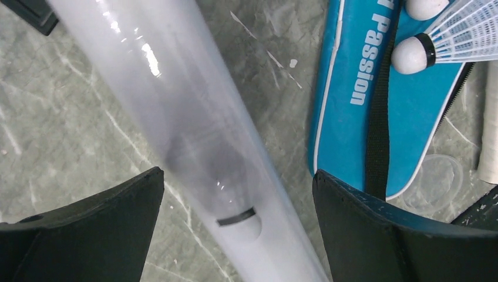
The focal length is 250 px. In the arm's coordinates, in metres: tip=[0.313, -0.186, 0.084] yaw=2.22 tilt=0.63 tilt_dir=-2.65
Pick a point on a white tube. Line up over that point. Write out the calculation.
White tube: pixel (144, 38)
Spot straight below the gripper: (231, 140)
Offset right in the picture: about -0.046 m
Offset up in the picture: about 0.072 m
Picture right, in the arm's axes = (cos(yaw), sin(yaw)) = (cos(2.22), sin(2.22)) = (-0.605, 0.797)
Picture up, in the arm's axes = (-sin(yaw), cos(yaw)) = (-0.797, -0.605)
Move = offset right * picture right + offset up * picture up = -0.046 * (-0.605, 0.797) + 0.072 * (-0.797, -0.605) = (-0.030, -0.080) m
New position = tip + move = (0.313, -0.186) + (-0.030, -0.080) = (0.283, -0.266) m
Distance to move = sqrt((-0.030)^2 + (-0.080)^2) = 0.085 m
Lined up before moving (within 0.02 m)? 0.085 >= 0.02, so no
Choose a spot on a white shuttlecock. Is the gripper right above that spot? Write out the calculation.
White shuttlecock: pixel (457, 40)
Spot straight below the gripper: (231, 140)
Offset right in the picture: about 0.151 m
Offset up in the picture: about 0.080 m
Picture right, in the arm's axes = (cos(yaw), sin(yaw)) = (cos(2.22), sin(2.22)) = (-0.605, 0.797)
Picture up, in the arm's axes = (-sin(yaw), cos(yaw)) = (-0.797, -0.605)
Move = offset right * picture right + offset up * picture up = 0.151 * (-0.605, 0.797) + 0.080 * (-0.797, -0.605) = (-0.155, 0.072) m
New position = tip + move = (0.313, -0.186) + (-0.155, 0.072) = (0.158, -0.114) m
Distance to move = sqrt((-0.155)^2 + 0.072^2) = 0.171 m
Lined up (within 0.02 m)? 0.171 >= 0.02, so no
